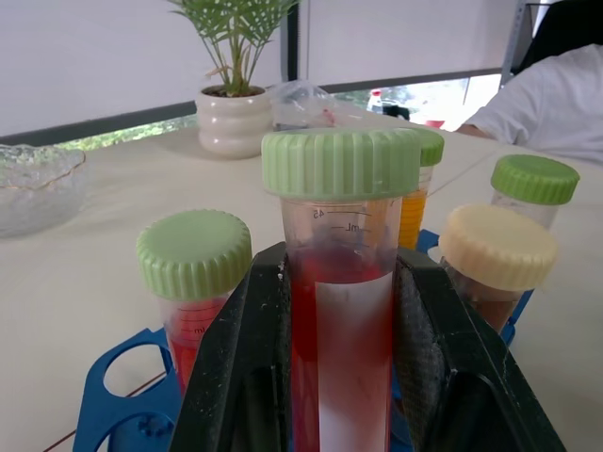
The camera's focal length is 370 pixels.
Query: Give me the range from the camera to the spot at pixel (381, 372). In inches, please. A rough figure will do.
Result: about 3 inches
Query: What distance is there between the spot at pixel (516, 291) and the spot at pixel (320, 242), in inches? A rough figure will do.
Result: about 3 inches
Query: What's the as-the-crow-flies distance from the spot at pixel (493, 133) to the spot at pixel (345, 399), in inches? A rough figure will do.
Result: about 40 inches
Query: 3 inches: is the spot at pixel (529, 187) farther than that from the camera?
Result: yes
